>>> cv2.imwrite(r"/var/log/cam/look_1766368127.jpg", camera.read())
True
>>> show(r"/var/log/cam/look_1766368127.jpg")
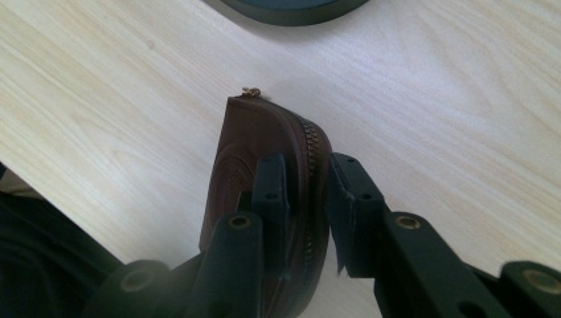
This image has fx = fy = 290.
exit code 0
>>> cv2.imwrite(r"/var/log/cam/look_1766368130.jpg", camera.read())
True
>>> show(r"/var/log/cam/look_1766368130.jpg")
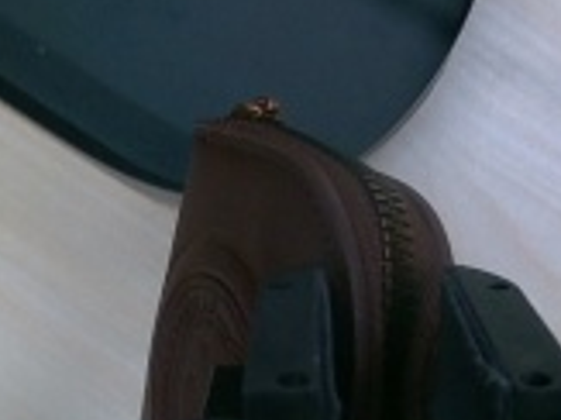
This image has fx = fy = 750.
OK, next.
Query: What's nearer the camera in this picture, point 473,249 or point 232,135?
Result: point 232,135
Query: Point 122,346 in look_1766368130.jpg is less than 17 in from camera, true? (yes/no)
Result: yes
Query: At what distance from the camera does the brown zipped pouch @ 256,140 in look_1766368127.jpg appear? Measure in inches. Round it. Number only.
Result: 6
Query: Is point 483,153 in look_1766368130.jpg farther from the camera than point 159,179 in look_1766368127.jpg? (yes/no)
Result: yes
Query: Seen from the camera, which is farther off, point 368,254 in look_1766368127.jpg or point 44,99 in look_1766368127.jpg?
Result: point 44,99 in look_1766368127.jpg
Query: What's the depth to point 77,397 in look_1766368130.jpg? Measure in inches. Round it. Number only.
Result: 10
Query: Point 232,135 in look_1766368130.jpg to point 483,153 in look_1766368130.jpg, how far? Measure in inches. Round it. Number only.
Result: 5
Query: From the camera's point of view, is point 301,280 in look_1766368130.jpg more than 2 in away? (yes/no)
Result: yes
